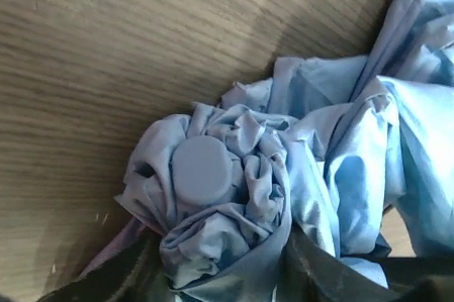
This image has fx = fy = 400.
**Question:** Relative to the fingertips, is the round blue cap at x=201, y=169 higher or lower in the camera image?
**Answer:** higher

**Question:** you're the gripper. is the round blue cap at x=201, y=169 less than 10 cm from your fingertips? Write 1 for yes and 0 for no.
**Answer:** 1

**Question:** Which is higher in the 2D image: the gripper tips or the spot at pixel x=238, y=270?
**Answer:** the gripper tips

